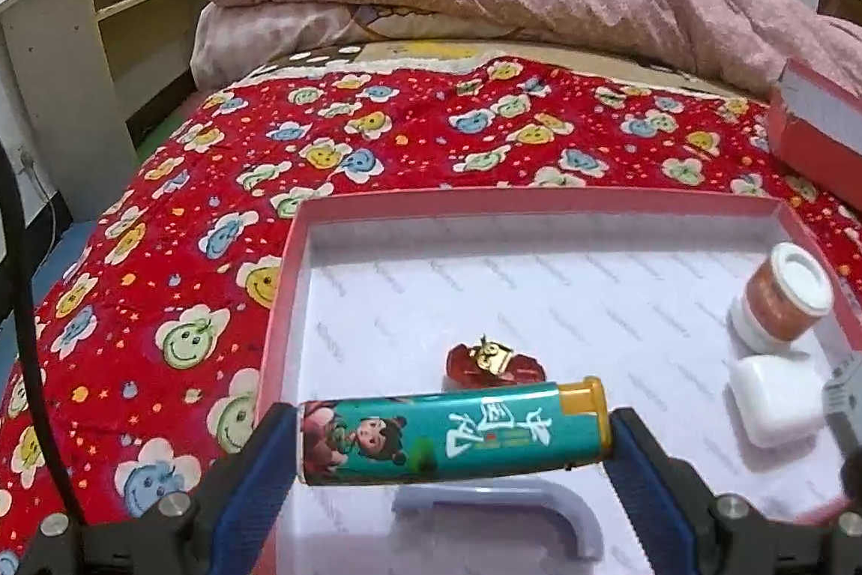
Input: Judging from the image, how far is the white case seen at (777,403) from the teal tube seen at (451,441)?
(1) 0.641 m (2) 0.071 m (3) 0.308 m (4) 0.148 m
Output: (4)
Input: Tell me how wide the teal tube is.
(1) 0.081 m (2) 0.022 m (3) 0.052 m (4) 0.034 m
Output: (2)
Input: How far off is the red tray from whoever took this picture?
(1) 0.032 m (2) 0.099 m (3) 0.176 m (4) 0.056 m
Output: (3)
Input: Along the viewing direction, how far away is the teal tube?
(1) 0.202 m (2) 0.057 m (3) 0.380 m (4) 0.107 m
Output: (4)
